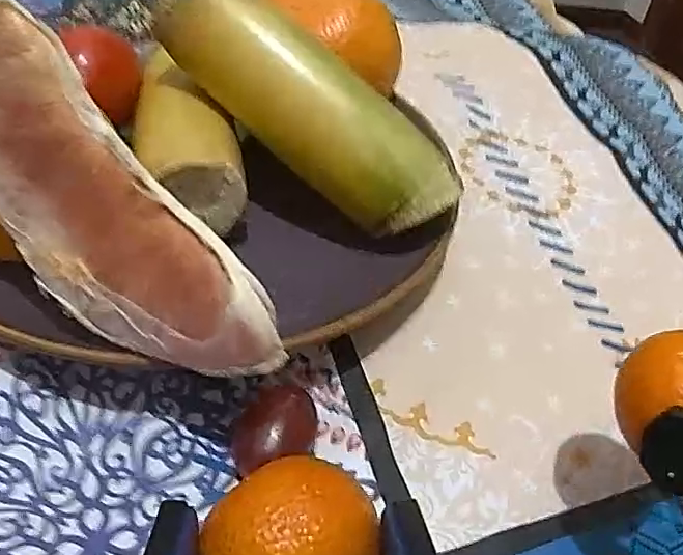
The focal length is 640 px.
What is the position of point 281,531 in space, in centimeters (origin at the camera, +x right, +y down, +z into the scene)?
(-1.1, 4.6, 10.8)

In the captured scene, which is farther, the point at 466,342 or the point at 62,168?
the point at 466,342

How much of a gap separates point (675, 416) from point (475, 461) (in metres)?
0.066

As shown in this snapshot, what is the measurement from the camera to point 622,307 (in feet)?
0.756

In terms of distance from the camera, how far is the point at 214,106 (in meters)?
0.205

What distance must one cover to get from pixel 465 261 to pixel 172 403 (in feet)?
0.375

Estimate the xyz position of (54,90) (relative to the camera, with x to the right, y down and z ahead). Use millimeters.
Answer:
(-61, -42, 125)

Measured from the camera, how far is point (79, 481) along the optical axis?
150 mm

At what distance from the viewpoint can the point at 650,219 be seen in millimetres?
268

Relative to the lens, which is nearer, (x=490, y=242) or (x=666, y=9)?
(x=490, y=242)

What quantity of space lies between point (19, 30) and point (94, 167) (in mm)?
36

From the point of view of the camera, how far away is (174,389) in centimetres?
17.2

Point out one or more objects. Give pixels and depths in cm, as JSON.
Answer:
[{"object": "dark round plate", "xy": [322, 269], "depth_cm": 19.8}, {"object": "tomato", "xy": [100, 56], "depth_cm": 21.2}, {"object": "pomelo wedge", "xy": [105, 206], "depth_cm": 13.4}]

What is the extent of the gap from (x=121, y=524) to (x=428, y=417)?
0.293ft

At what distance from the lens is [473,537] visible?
0.507 feet

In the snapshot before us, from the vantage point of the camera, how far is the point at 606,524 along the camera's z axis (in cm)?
16.3

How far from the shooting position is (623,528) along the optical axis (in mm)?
163

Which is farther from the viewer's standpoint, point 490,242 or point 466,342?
point 490,242
